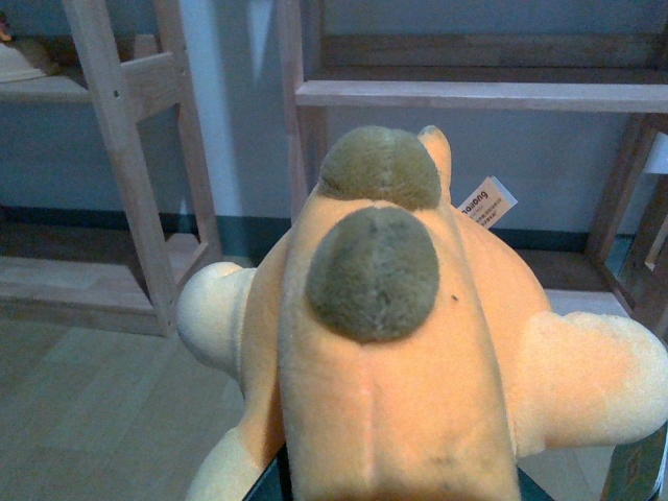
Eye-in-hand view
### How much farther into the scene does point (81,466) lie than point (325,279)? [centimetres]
~56.3 centimeters.

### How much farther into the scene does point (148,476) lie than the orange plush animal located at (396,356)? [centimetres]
~55.1 centimeters.

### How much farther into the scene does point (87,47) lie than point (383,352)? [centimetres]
~51.6 centimeters.

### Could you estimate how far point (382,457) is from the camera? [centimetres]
~6.4 centimeters.

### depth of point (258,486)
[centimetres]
~7.2 centimeters.

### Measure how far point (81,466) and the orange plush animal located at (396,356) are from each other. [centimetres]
~75.8 centimeters.

